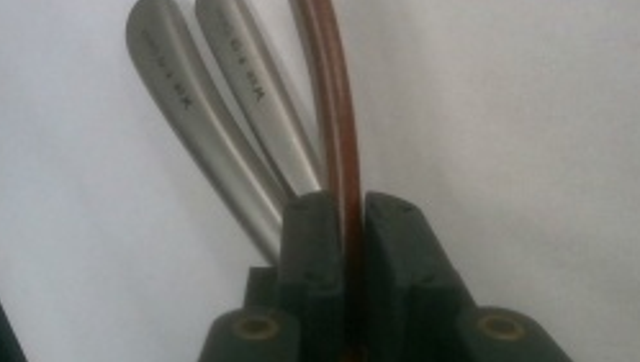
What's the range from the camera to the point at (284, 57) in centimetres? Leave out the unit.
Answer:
14.0
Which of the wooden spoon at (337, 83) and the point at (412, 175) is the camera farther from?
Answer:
point at (412, 175)
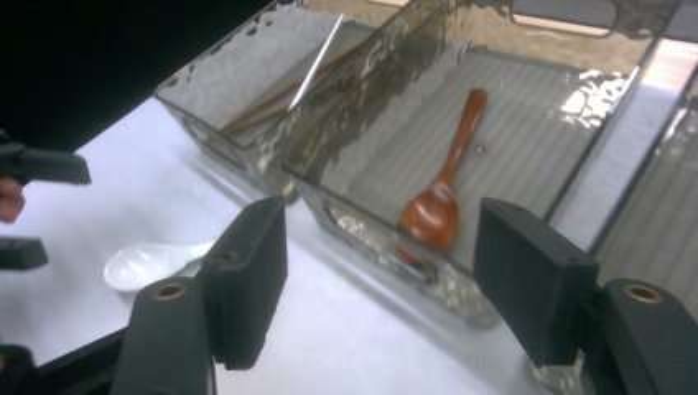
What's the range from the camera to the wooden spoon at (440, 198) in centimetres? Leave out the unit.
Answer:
25.3
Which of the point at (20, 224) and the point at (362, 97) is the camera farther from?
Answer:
point at (20, 224)
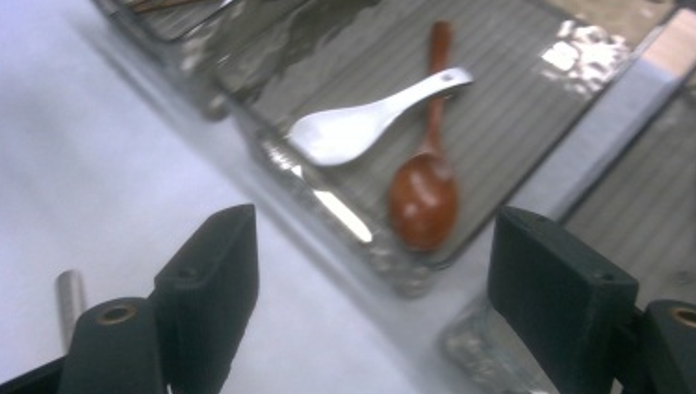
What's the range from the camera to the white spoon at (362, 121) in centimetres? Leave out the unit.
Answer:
26.3
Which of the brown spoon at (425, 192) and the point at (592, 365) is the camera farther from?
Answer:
brown spoon at (425, 192)
